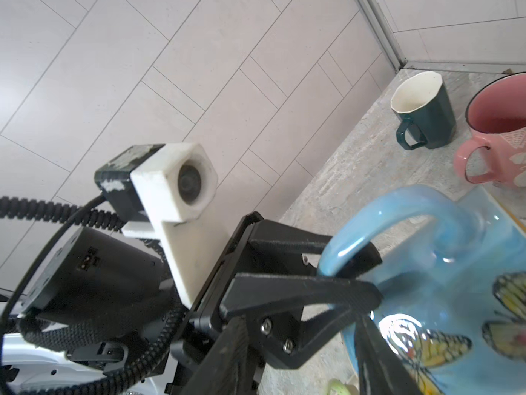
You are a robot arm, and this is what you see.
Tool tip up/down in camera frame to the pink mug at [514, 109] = up
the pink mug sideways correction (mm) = 290 right
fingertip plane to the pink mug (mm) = 278
